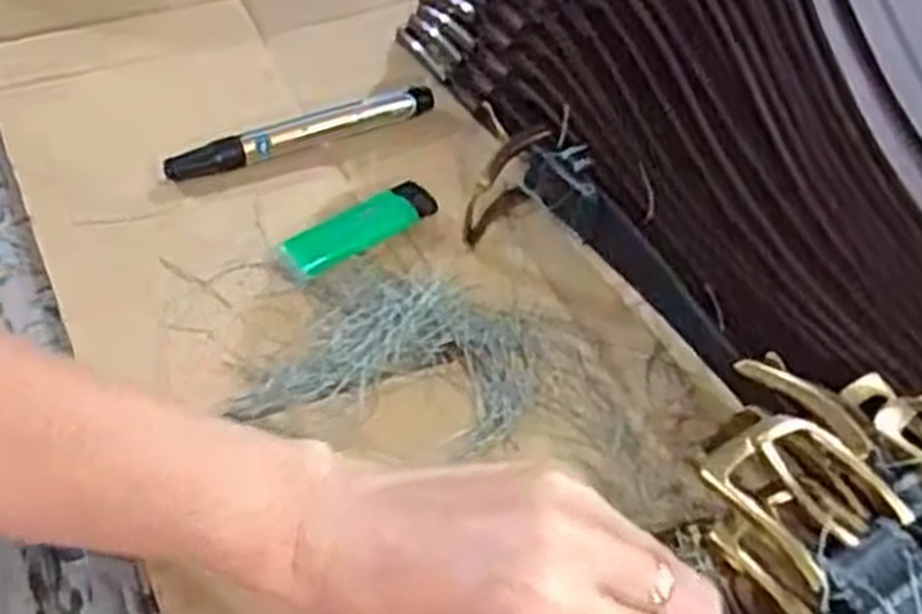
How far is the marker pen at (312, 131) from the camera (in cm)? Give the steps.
Opposite edges: (162, 172), (432, 95)
Physical size parallel to the image plane ~ 14.1 cm
Size in the image = sqrt((432 - 162)**2 + (172 - 95)**2) = 281 px
Focal length ~ 990 px
Distance from the camera = focal length * physical size / size in the image = 990 * 14.1 / 281 = 49.7 cm
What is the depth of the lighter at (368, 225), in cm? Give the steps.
Opposite edges: (284, 266), (428, 193)
Physical size parallel to the image plane ~ 7.5 cm
Size in the image = sqrt((428 - 284)**2 + (266 - 193)**2) = 161 px
Distance from the camera = focal length * physical size / size in the image = 990 * 7.5 / 161 = 46.1 cm
